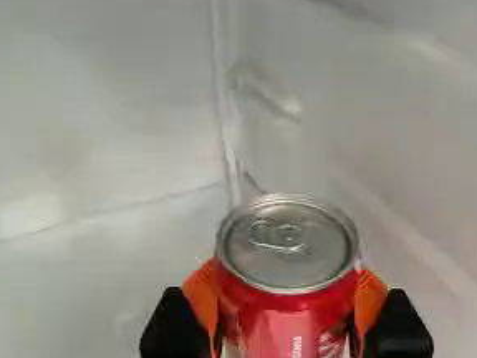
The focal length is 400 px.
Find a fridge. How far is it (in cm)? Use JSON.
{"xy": [55, 25], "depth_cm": 25.7}
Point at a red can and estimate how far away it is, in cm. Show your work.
Pixel: (287, 247)
Edges: (220, 307), (346, 315)
Size in the image = √((346 − 220)² + (315 − 307)²) = 126 px
True size ≈ 4.6 cm
Depth = focal length × true size / size in the image = 400 × 4.6 / 126 = 14.6 cm
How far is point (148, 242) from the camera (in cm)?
36.3
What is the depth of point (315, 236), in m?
0.150
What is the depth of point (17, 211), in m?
0.299
